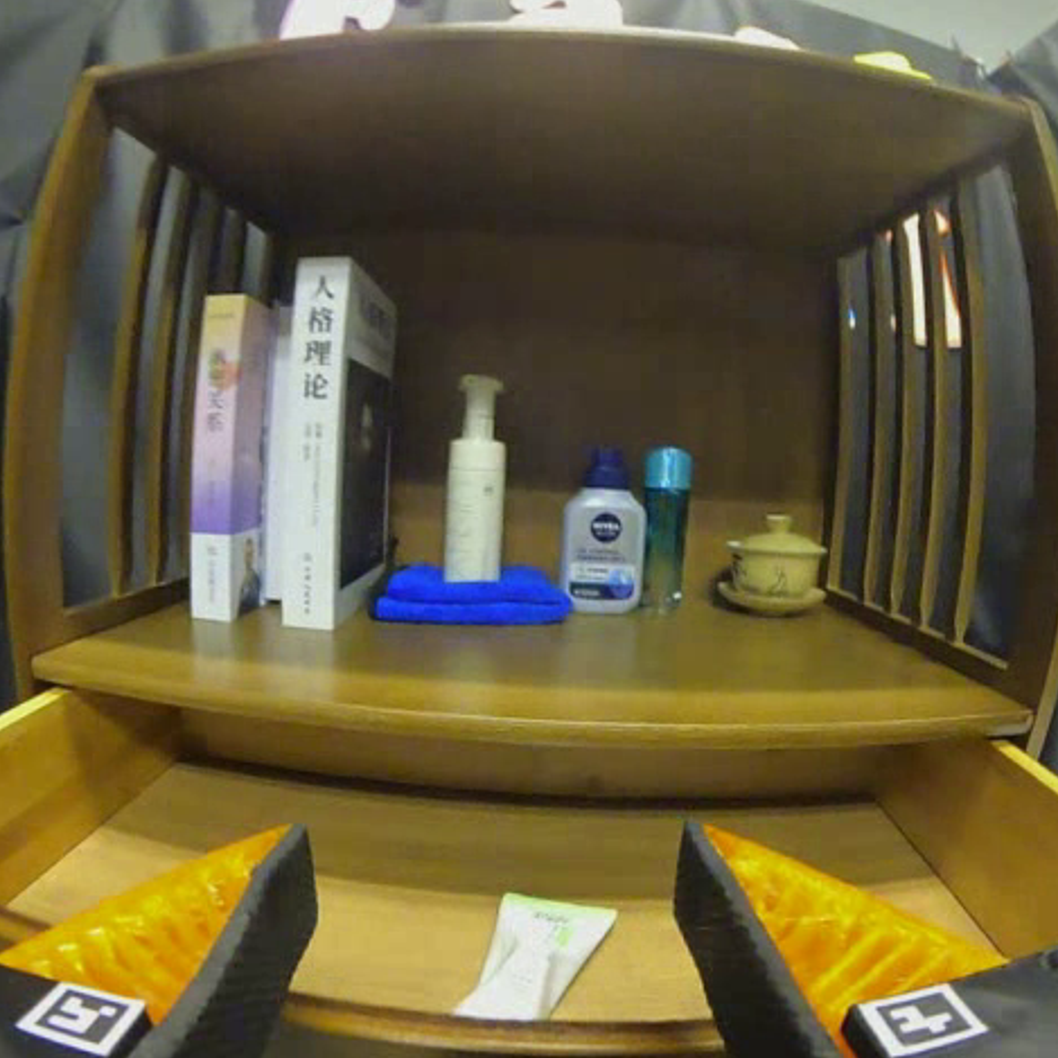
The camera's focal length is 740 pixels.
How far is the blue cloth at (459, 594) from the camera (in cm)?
50.5
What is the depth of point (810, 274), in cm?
63.6
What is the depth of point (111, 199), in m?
0.799
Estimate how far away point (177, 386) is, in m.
0.471
